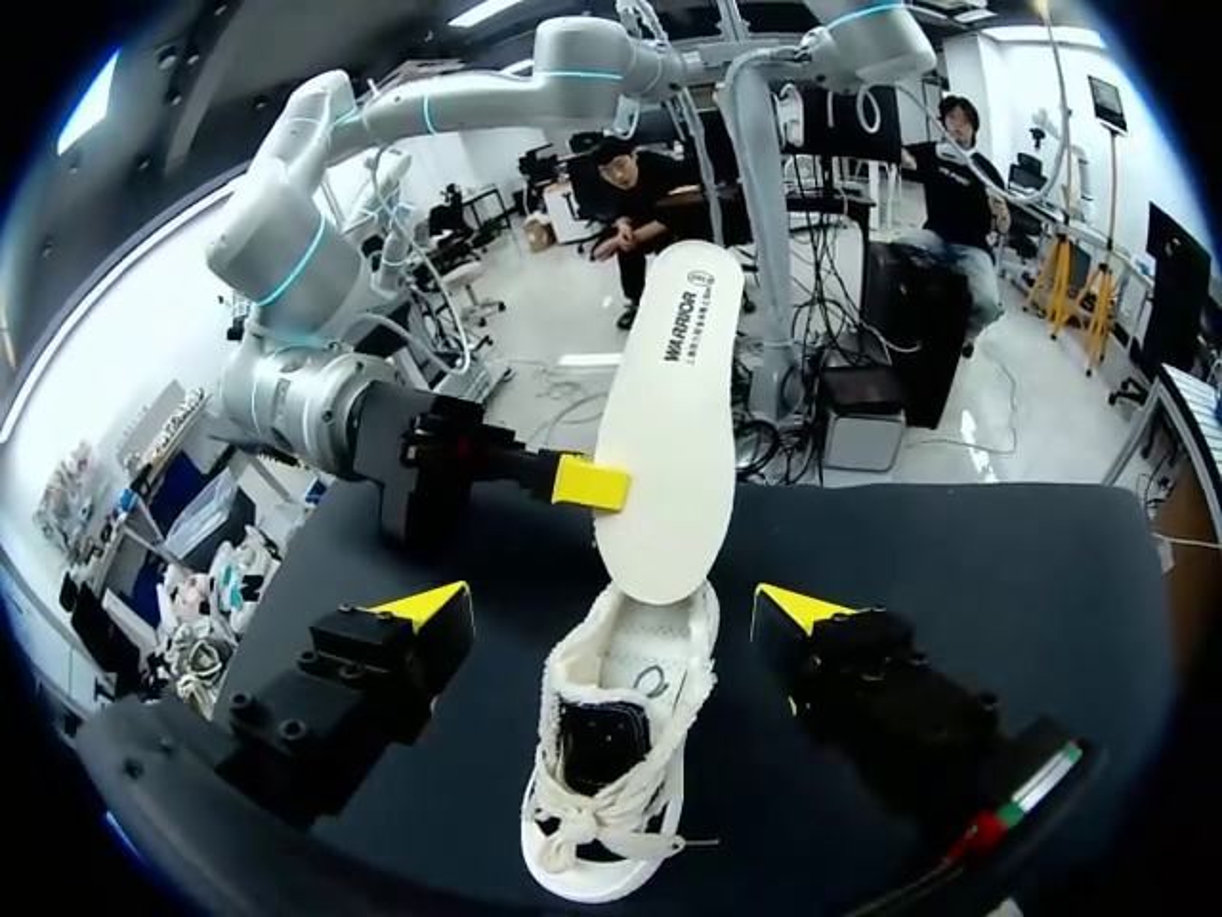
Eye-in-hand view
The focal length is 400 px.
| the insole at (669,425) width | 73 mm |
